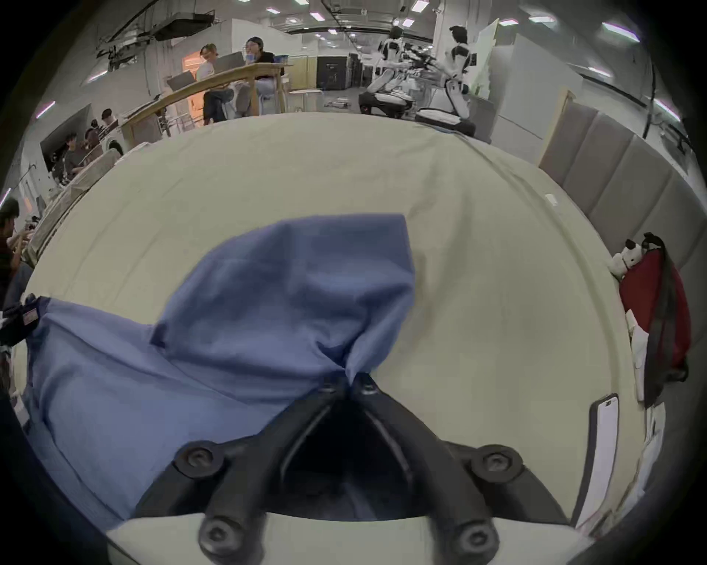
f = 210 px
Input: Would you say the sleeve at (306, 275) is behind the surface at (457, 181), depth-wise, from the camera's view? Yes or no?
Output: no
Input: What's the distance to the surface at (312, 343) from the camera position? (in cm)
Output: 11.2
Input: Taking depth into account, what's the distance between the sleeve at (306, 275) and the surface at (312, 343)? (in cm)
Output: 4.3
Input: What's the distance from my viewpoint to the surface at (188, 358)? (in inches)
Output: 3.8
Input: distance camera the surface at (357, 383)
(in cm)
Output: 9.8
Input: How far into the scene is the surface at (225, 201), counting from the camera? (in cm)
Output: 20.1
